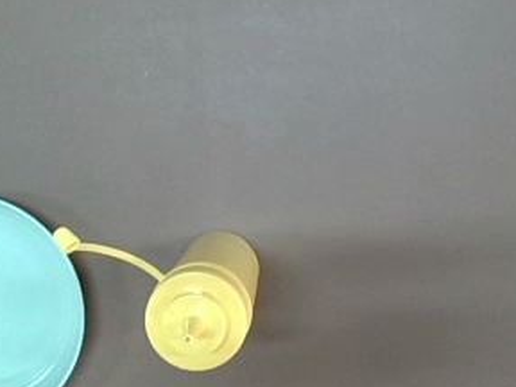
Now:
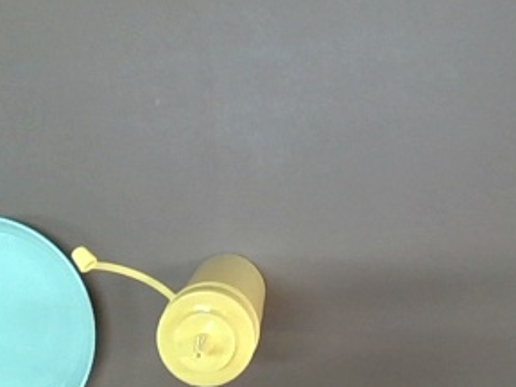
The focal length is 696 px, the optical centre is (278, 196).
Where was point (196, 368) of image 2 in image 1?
[185, 351]
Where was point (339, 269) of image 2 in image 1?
[335, 246]
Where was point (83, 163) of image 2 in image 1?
[69, 138]
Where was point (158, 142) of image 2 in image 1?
[147, 116]
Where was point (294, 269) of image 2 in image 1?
[289, 246]
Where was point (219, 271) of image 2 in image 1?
[210, 250]
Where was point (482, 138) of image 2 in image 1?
[483, 110]
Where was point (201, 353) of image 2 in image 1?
[190, 337]
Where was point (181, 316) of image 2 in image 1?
[170, 298]
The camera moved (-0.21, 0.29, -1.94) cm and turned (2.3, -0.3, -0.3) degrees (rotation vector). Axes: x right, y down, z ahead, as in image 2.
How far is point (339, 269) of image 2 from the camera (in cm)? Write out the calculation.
In image 1: (335, 246)
Lens distortion: small
With the camera's turn undone = (335, 246) rotated by (-2.3, 0.3, 0.3) degrees = (339, 275)
Shift in y = 275 - 269 = 6 px, too small to triangulate
Estimated depth ≈ 58.8 cm
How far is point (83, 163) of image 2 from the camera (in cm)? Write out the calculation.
In image 1: (69, 138)
Lens distortion: small
With the camera's turn undone = (69, 138) rotated by (-2.3, 0.3, 0.3) degrees = (74, 165)
Shift in x = 74 - 83 = -9 px, too small to triangulate
Estimated depth ≈ 59.3 cm
